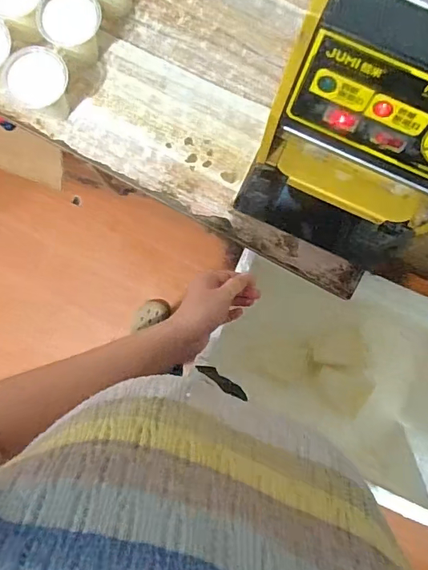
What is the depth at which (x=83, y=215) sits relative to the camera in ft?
4.676

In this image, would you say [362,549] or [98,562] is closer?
[98,562]

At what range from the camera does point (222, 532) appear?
24.1cm

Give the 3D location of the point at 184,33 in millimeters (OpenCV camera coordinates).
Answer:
(-48, -407, 733)

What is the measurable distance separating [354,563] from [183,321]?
0.281 metres

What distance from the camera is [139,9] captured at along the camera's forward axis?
28.93 inches

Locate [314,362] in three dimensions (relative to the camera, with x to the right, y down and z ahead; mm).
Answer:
(192, 148, 888)

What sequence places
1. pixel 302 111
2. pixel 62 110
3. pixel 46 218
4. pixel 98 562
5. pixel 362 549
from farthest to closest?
pixel 46 218 > pixel 62 110 > pixel 302 111 > pixel 362 549 > pixel 98 562

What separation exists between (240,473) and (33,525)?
0.121 meters

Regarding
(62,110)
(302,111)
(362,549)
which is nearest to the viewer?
(362,549)

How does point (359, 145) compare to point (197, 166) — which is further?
point (197, 166)

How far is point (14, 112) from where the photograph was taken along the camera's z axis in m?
0.723

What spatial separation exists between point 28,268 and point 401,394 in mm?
1149

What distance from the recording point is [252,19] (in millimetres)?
744

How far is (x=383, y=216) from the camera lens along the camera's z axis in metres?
0.549

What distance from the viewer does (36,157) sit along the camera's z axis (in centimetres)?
109.9

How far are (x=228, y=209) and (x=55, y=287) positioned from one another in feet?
3.197

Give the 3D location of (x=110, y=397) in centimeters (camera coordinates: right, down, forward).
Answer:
(-7.2, 7.7, 31.8)

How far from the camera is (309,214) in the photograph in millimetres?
700

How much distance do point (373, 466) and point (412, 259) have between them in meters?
0.484

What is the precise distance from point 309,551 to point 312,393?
0.660 m

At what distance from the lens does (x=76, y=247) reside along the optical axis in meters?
1.462

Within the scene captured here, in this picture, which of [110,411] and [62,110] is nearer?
[110,411]
